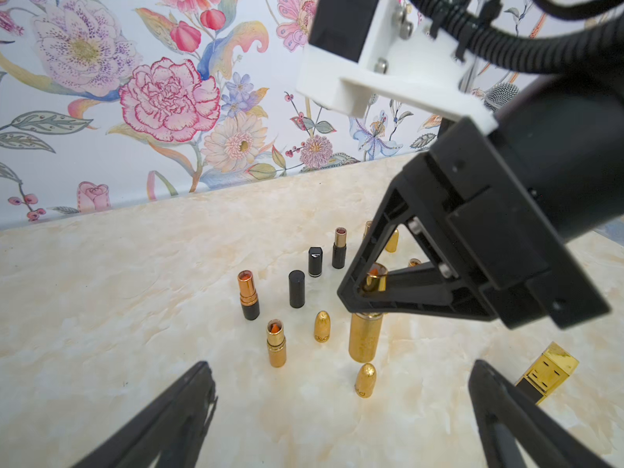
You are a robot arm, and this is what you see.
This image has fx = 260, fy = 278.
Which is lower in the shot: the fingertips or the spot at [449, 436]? The spot at [449, 436] is lower in the shot.
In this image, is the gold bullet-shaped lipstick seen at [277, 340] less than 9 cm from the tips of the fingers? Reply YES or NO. NO
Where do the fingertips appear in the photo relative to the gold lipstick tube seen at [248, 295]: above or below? In the photo, the fingertips are below the gold lipstick tube seen at [248, 295].
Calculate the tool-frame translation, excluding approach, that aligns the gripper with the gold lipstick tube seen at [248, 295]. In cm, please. It's 10.8 cm to the left and 11.3 cm down.
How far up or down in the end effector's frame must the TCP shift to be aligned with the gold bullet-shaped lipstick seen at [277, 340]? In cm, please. It's 12.2 cm down in the gripper's frame.
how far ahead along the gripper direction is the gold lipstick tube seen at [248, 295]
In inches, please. 6.9 in forward.
